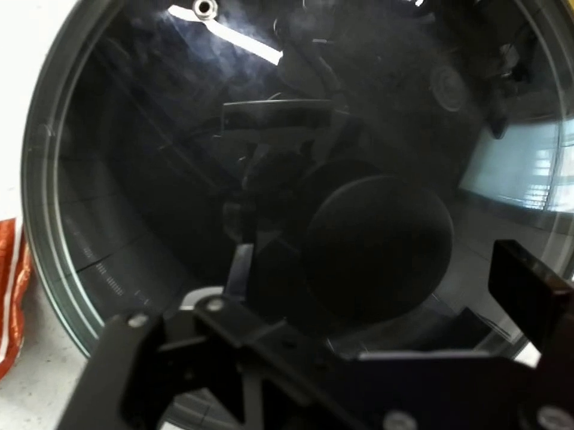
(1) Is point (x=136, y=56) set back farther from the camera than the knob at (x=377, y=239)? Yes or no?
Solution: yes
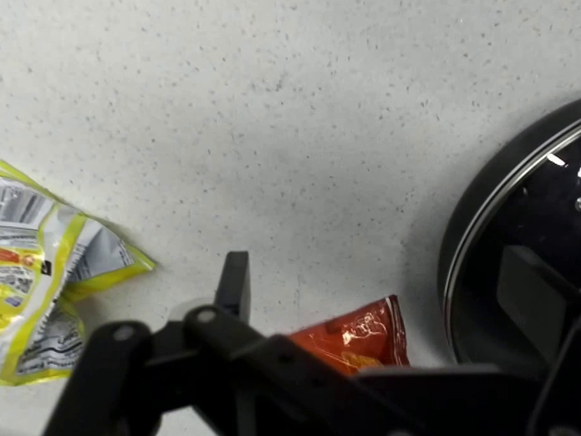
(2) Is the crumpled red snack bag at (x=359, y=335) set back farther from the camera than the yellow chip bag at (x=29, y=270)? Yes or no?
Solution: yes
